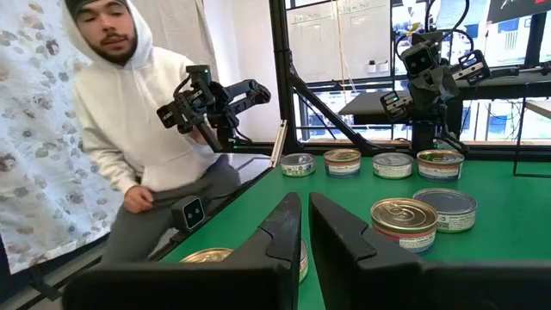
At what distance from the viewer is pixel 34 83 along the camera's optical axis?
134.5cm

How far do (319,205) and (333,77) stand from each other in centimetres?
300.8

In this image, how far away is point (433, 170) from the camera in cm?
55.7

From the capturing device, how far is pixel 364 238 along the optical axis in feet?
0.223

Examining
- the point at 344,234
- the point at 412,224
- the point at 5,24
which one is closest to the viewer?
the point at 344,234

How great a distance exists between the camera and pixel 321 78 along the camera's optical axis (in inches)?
117.71

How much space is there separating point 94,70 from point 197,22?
5.250 ft

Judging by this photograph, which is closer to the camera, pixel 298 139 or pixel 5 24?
pixel 298 139

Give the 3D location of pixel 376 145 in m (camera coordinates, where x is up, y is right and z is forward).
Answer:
(0.025, 0.255, 0.749)

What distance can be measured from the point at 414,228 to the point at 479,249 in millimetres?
98

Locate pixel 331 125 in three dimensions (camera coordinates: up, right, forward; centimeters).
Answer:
(8.5, 14.3, 79.2)

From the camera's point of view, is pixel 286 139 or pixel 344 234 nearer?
pixel 344 234

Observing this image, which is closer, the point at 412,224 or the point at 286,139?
the point at 412,224

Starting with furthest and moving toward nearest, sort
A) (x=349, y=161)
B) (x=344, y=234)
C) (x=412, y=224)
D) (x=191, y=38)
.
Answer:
(x=191, y=38) → (x=349, y=161) → (x=412, y=224) → (x=344, y=234)

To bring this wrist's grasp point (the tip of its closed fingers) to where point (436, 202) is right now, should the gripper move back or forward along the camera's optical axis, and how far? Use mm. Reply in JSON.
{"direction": "forward", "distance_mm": 316}

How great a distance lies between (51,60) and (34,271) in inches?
41.41

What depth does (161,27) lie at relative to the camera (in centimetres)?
190.9

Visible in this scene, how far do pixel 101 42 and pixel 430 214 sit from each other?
0.779m

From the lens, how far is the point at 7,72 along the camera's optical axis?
1.249 m

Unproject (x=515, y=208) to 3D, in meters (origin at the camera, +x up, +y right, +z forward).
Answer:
(-0.085, 0.371, 0.440)

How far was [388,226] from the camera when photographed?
351 millimetres

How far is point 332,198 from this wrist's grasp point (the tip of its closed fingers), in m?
0.446

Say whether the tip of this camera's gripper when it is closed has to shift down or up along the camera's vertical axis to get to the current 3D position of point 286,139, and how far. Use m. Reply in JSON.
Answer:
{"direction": "up", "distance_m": 0.067}

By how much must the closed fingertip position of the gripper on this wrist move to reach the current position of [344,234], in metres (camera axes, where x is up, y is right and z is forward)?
(-0.001, 0.005, -0.039)

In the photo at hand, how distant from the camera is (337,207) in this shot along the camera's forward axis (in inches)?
3.54

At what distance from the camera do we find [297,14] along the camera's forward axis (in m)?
2.889

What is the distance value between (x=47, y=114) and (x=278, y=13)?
1389 millimetres
